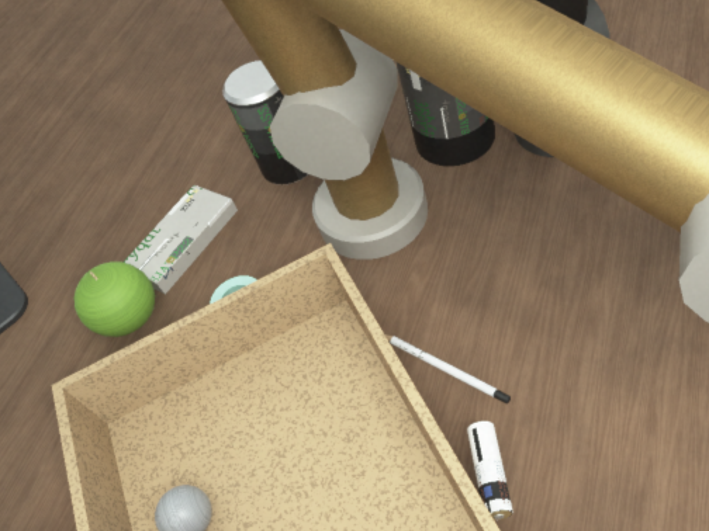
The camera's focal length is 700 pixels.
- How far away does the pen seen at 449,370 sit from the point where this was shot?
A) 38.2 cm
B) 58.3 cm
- B
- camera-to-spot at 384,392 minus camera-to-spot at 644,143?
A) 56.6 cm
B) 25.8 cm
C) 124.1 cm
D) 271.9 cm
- B
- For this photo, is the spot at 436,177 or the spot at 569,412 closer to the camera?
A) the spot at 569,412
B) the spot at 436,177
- A
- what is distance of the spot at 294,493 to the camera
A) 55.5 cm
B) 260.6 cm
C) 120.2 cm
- A
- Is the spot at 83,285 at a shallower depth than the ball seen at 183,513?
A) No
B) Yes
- A
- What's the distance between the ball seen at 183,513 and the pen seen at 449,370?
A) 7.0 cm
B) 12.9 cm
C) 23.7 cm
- C
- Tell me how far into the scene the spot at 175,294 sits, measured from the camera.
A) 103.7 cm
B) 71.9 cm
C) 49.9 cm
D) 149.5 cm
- B
